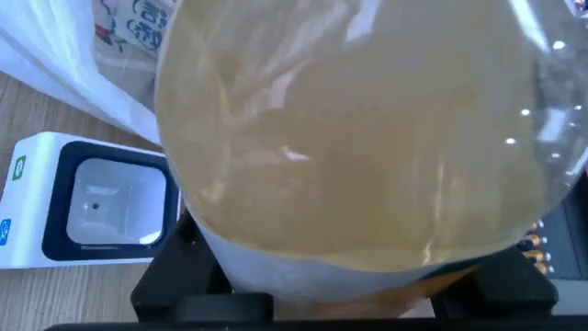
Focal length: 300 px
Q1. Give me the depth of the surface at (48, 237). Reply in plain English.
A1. From the viewpoint of this photo, the surface at (48, 237) is 201 mm away.

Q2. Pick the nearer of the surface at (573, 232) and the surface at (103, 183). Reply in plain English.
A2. Between the surface at (573, 232) and the surface at (103, 183), the one closer to the camera is the surface at (103, 183).

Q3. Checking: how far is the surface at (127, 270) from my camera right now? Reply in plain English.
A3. The surface at (127, 270) lies at roughly 287 mm from the camera.

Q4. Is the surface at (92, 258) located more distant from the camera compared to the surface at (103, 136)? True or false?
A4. False.

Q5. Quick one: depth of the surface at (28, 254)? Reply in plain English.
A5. Seen from the camera, the surface at (28, 254) lies at a depth of 194 mm.

